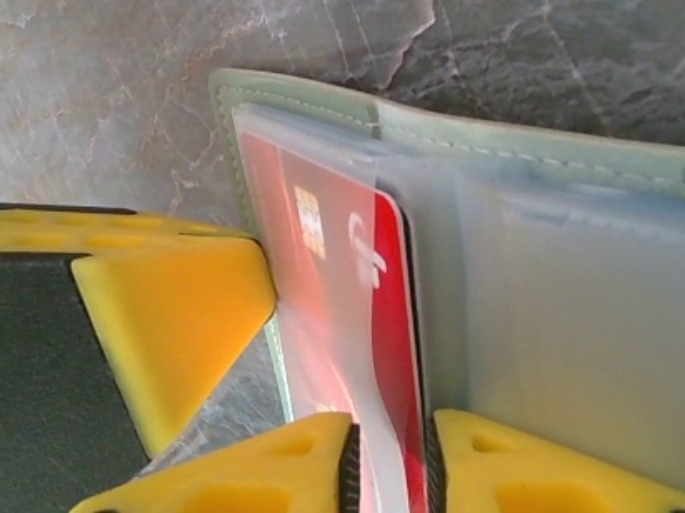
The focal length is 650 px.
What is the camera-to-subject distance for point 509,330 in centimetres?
8.4

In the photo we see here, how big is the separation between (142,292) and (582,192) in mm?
70

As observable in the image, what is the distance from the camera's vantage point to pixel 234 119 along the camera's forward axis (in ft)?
0.439

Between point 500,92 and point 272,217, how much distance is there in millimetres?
58

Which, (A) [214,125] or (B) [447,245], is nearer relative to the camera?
(B) [447,245]

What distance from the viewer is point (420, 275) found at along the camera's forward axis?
9.2 centimetres

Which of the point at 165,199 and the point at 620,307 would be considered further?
the point at 165,199

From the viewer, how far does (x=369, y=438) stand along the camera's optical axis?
11.8 centimetres

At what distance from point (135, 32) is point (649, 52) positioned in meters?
0.129

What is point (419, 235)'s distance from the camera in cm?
9.0

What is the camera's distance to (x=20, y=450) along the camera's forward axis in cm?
10.5

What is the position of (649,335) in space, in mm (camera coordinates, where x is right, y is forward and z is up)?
(33, 68, -8)

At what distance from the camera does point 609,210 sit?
0.222ft

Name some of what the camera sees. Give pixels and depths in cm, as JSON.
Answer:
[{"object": "red credit card", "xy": [334, 300], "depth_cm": 11.4}]

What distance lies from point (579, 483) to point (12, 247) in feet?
0.303

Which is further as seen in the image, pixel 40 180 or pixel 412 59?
pixel 40 180

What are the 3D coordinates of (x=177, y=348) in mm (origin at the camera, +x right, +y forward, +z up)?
(-27, 113, -15)

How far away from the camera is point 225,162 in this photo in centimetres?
15.0
